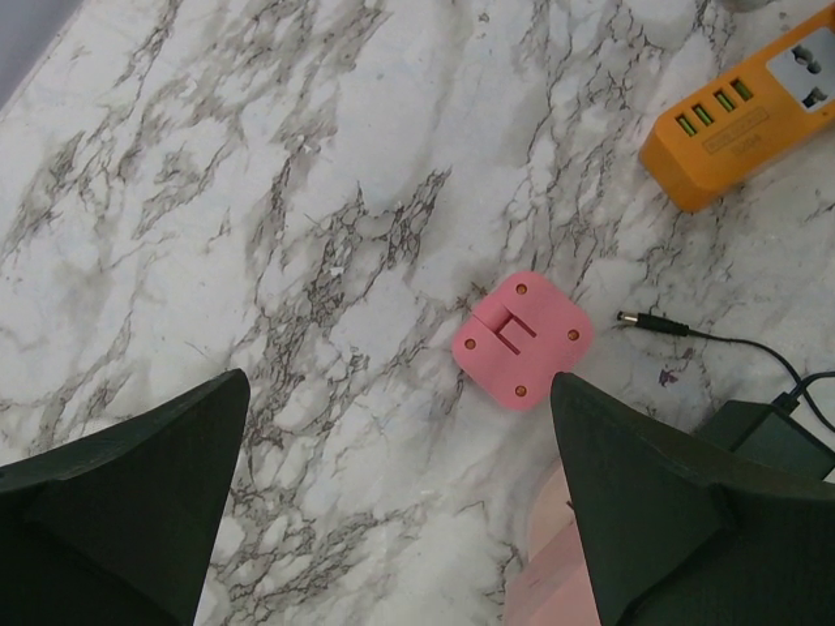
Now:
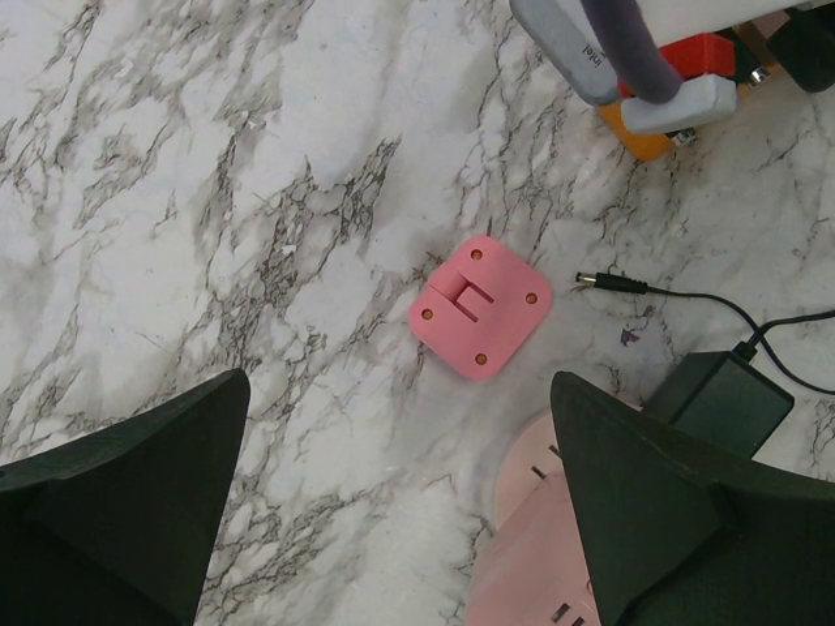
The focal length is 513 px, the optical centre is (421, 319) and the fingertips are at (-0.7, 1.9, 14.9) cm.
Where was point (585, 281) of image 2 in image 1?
[626, 320]
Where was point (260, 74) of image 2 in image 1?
[317, 101]
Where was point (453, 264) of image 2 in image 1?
[498, 296]
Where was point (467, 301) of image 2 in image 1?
[510, 333]
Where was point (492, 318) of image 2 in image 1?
[533, 352]
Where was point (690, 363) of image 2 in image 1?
[730, 411]
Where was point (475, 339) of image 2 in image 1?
[516, 371]
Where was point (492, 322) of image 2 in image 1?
[533, 356]
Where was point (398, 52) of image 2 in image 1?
[452, 86]
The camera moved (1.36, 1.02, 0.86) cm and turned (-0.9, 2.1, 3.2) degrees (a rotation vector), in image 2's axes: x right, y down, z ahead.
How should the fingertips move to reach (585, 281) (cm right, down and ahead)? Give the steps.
Same point in image 1: (626, 320)
Lens distortion: small
Without the rotation = (626, 320) rotated by (0.9, -2.1, -3.2) degrees = (604, 301)
Parallax in y = 301 - 281 = 20 px
Pixels from centre = 301 - 319 = -18 px
Depth = (focal length × move down - pixels from centre × move ahead) / parallax = (513 × 1.02 - (-18) × 0.86) / 20 = (523.26 - (-15.48)) / 20 = 538.74 / 20 = 26.9 cm
Right of the camera = (x - centre x) × depth / focal length = (585 - 421) × 26.9 / 513 = 8.6 cm
Down from the camera = (y - centre y) × depth / focal length = (281 - 319) × 26.9 / 513 = -2.0 cm
From the fingertips = (right, down, depth) - fingertips = (8.6, -2.0, 26.9) - (-0.7, 1.9, 14.9) = (9.3, -3.9, 12.0) cm
Between the fingers? no
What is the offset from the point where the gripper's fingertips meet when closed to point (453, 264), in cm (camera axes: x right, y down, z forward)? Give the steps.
Same point in image 1: (498, 296)
Lens distortion: small
Without the rotation = (498, 296) rotated by (0.9, -2.1, -3.2) degrees = (477, 284)
Parallax in x = 477 - 453 = 24 px
Pixels from centre = 477 - 421 = 56 px
Depth = (focal length × move right - pixels from centre × move ahead) / parallax = (513 × 1.36 - 56 × 0.86) / 24 = (697.68 - 48.16) / 24 = 649.52 / 24 = 27.1 cm
Right of the camera = (x - centre x) × depth / focal length = (453 - 421) × 27.1 / 513 = 1.7 cm
Down from the camera = (y - centre y) × depth / focal length = (264 - 319) × 27.1 / 513 = -2.9 cm
From the fingertips = (right, down, depth) - fingertips = (1.7, -2.9, 27.1) - (-0.7, 1.9, 14.9) = (2.4, -4.8, 12.2) cm
Between the fingers? no
